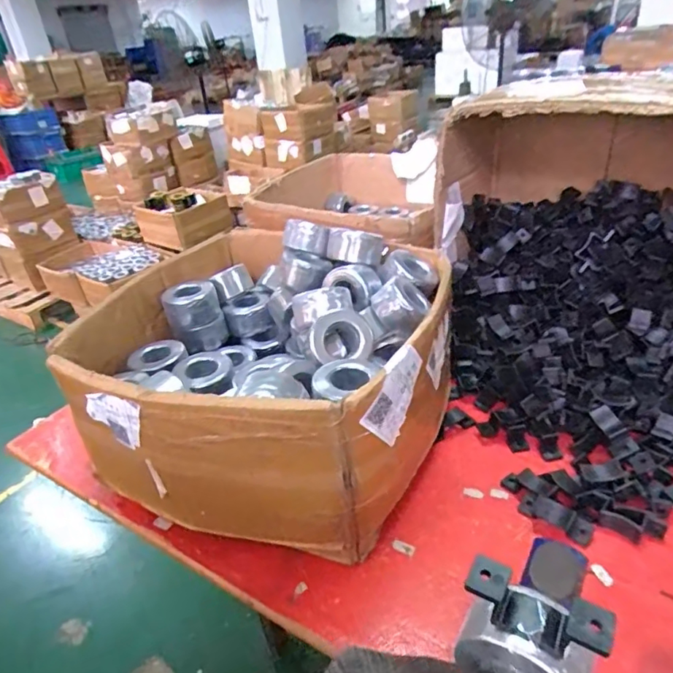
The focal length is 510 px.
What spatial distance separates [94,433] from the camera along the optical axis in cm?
47.3

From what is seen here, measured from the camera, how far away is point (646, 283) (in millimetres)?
609

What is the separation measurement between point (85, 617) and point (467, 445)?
1.21 metres

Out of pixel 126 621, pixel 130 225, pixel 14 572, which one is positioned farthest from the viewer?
pixel 130 225

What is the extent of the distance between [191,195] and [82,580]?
5.310ft

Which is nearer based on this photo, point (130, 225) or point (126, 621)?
point (126, 621)

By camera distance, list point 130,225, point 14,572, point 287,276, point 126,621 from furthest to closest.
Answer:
point 130,225, point 14,572, point 126,621, point 287,276

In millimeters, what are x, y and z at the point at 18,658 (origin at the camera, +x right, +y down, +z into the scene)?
(-760, 771, 1217)

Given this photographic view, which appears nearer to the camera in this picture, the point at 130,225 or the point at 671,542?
the point at 671,542

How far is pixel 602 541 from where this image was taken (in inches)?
17.54

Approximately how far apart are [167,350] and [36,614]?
1.14 m

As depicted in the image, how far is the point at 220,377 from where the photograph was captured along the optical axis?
51.9 cm

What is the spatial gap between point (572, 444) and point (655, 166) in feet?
1.31

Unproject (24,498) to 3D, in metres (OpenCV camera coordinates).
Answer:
(-0.958, 0.496, 1.562)

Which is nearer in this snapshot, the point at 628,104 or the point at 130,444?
the point at 130,444

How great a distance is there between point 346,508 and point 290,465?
0.06 metres

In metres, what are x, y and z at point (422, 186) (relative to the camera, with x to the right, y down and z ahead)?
(0.171, -0.297, 1.009)

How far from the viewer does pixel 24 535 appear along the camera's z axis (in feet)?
4.89

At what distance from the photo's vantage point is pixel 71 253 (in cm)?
242.6

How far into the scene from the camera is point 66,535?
1495 millimetres

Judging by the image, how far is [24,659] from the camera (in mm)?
1216

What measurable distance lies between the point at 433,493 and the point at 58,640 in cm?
120.0

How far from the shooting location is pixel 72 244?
248.3cm
